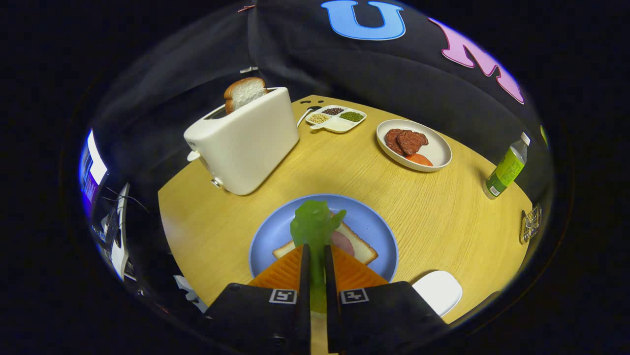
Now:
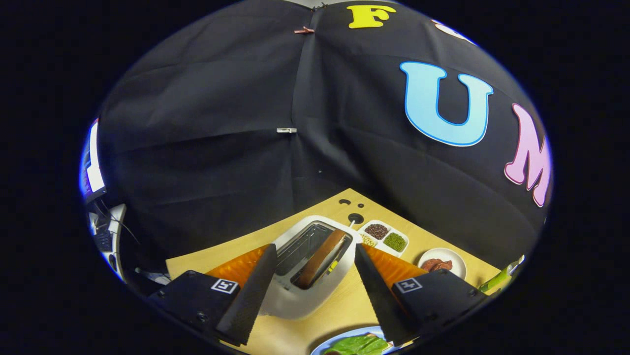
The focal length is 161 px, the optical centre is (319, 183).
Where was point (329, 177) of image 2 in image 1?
[293, 92]
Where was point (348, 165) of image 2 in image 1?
[307, 78]
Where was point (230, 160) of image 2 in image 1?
[207, 104]
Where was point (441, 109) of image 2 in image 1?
[361, 22]
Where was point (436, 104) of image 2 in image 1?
[355, 20]
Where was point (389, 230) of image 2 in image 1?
[345, 110]
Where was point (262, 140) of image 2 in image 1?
[230, 82]
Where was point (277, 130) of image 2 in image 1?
[241, 71]
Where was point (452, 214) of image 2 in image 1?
[409, 95]
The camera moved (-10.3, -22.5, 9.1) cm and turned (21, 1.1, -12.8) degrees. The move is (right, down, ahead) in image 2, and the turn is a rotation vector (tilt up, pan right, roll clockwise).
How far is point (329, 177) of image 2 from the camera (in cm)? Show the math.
In image 1: (293, 92)
Lens distortion: too large to triangulate
Estimated depth ~ 81.2 cm
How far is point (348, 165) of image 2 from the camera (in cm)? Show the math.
In image 1: (307, 78)
Lens distortion: too large to triangulate
Estimated depth ~ 70.2 cm
